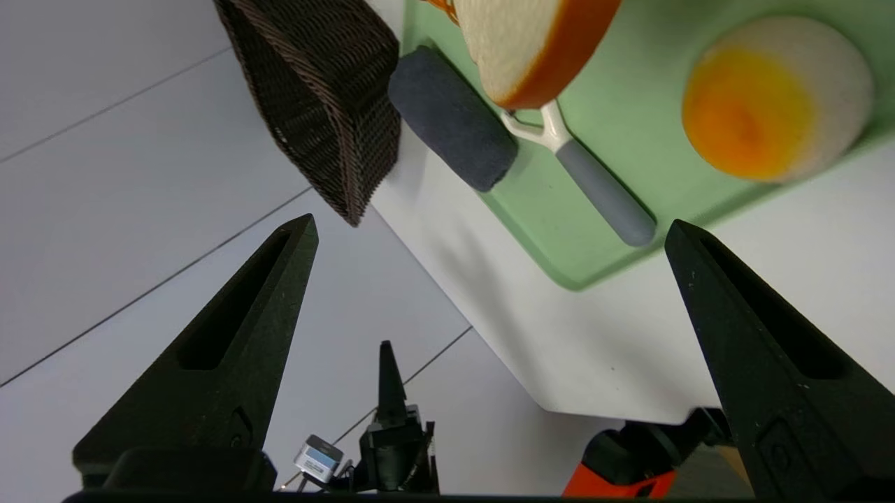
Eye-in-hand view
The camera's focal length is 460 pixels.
The longest visible dimension of the grey cloth at x=445, y=112 is 127 mm.
Checking the bread at x=533, y=37 against the grey cloth at x=445, y=112, the farther from the camera turns out to be the grey cloth.
The real-world width of the grey cloth at x=445, y=112 is close to 57 mm.
From where the picture was taken, the dark brown wicker basket at x=315, y=46 is about 379 mm away.
